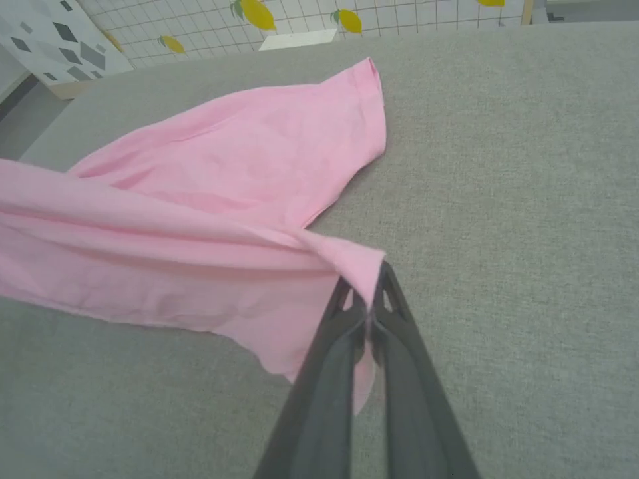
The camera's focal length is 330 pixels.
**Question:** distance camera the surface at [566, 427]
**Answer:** 14.9cm

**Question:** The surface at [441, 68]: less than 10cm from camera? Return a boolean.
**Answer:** false

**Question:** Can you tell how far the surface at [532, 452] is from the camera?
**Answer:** 15.0cm

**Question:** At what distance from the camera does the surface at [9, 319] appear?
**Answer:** 30.7cm

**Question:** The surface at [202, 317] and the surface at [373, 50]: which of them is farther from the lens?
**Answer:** the surface at [373, 50]

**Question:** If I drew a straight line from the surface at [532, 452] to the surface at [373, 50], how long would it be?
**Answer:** 36.5cm

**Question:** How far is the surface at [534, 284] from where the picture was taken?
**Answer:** 18.1cm

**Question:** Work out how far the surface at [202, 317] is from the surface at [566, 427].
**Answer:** 22.4cm

